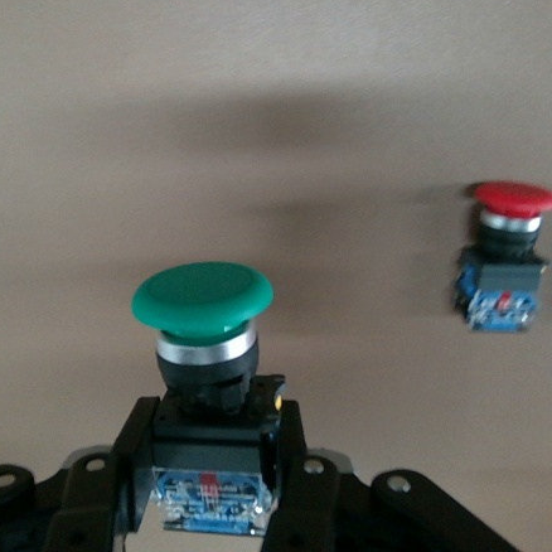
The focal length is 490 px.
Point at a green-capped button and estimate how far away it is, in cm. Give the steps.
Location: (201, 300)
Edges: (132, 302), (270, 302)
Size in pixels = 270 − 132 = 138 px
Actual size ≈ 3.8 cm
Depth = focal length × actual size ÷ size in pixels = 490 × 3.8 ÷ 138 = 13.5 cm
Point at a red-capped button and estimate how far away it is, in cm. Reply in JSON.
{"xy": [514, 199], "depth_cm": 24.4}
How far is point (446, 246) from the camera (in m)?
0.28
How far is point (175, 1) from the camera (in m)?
0.25
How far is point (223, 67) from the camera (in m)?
0.26
